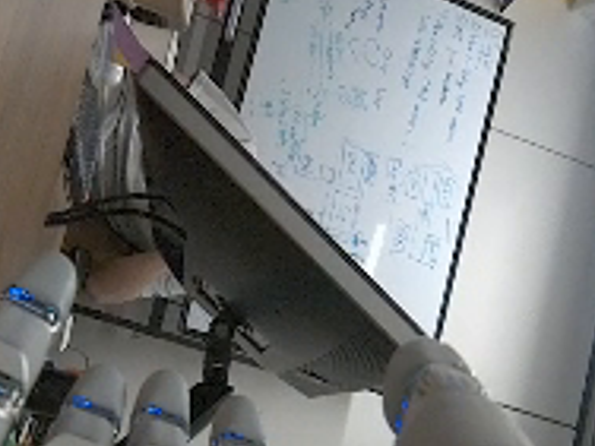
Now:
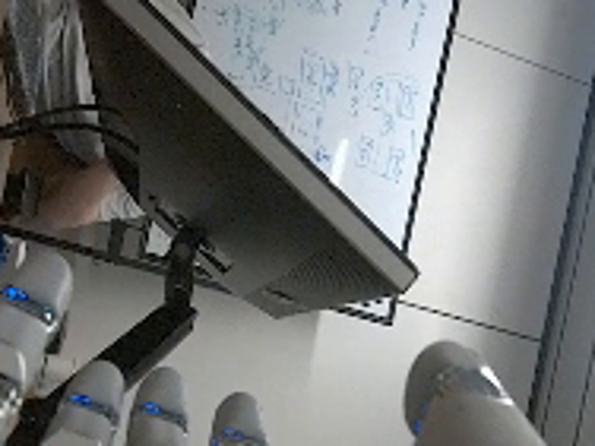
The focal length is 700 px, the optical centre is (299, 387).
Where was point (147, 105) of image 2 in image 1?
[191, 193]
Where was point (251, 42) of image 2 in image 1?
[294, 133]
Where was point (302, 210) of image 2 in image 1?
[328, 289]
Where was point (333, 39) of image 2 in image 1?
[373, 132]
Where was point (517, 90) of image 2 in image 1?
[552, 182]
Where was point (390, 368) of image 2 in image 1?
out of view
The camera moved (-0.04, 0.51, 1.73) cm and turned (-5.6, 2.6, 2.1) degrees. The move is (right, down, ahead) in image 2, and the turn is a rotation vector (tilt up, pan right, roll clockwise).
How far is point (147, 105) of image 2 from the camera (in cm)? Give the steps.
Same point in image 1: (191, 193)
Lens distortion: small, but non-square pixels can throw off triangulation
Depth ≈ 66.2 cm
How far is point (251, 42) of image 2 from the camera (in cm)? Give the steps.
Same point in image 1: (294, 133)
Lens distortion: small, but non-square pixels can throw off triangulation
Depth ≈ 196.3 cm
